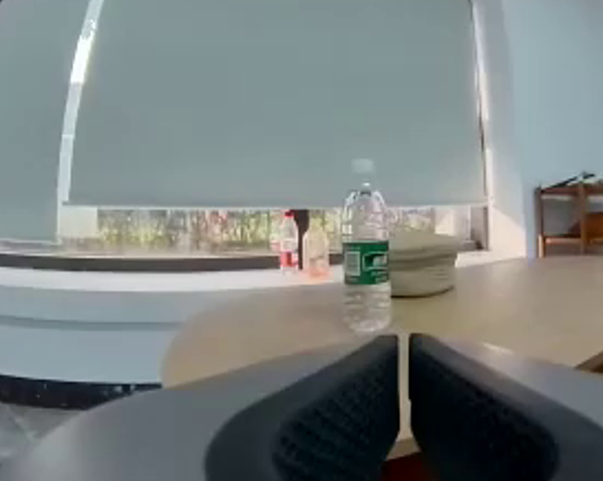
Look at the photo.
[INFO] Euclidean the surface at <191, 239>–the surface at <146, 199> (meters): 0.25
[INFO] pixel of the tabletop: <582, 303>
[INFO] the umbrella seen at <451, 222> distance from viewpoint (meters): no umbrella visible
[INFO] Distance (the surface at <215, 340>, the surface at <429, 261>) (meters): 0.39
